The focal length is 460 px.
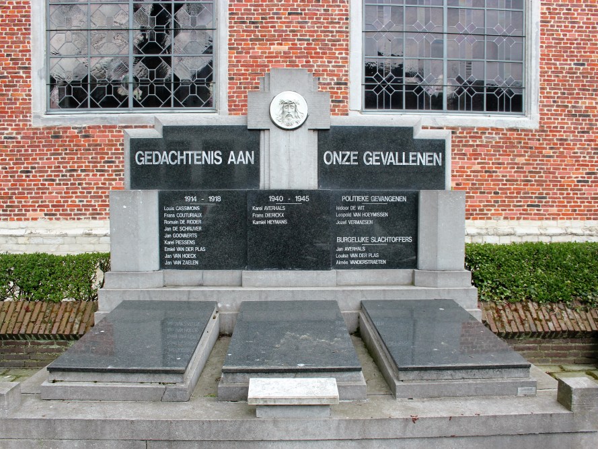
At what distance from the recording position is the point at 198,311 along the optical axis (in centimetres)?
436

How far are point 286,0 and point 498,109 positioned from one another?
14.6 ft

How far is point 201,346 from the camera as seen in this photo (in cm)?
378

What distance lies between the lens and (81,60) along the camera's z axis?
858 centimetres

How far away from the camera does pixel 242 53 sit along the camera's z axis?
328 inches

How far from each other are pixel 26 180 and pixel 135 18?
140 inches

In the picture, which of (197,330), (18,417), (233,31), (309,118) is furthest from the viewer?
(233,31)

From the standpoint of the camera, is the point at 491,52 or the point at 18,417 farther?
the point at 491,52

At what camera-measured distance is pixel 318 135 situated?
5002 mm

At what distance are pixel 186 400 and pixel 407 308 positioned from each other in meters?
2.29

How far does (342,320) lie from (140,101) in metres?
6.39

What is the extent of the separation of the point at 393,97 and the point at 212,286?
5555 mm

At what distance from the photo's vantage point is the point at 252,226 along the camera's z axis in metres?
4.95

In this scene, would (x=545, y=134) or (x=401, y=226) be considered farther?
(x=545, y=134)

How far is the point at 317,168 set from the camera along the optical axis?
198 inches

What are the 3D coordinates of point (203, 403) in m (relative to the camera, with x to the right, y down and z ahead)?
(-0.62, 1.17, 3.02)

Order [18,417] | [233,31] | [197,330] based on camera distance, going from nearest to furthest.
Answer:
[18,417]
[197,330]
[233,31]

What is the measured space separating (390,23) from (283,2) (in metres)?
2.04

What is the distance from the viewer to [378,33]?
8625 millimetres

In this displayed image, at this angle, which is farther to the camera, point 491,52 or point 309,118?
point 491,52

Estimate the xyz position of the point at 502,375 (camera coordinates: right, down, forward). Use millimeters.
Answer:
(1402, 1040, 3168)

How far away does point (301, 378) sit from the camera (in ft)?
9.91

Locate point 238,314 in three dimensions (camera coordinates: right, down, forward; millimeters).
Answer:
(-585, 865, 4468)
